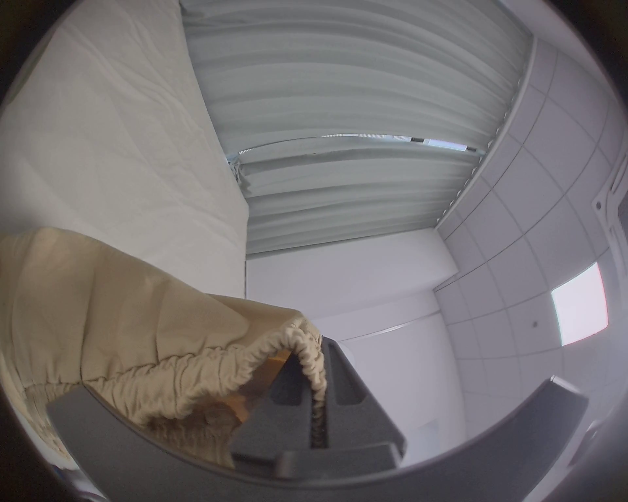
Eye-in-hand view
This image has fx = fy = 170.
How far away does the spot at pixel (x=309, y=116) sit from the point where this was shot, in mm? No need to be exact.
907

Tell me the distance from the camera to the spot at pixel (x=406, y=119). Measure in mm. No need to be exact.
956

Give the depth of the spot at pixel (x=363, y=332) relative to the camera. Measure in mm. No need to be exact.
2302

Does the camera see the spot at pixel (x=436, y=351) from a shorter distance than the spot at pixel (x=394, y=125)? Return a boolean.
false

What distance separates the spot at pixel (x=213, y=228) from the spot at pixel (x=178, y=134), in mm? No need to be exact.
465

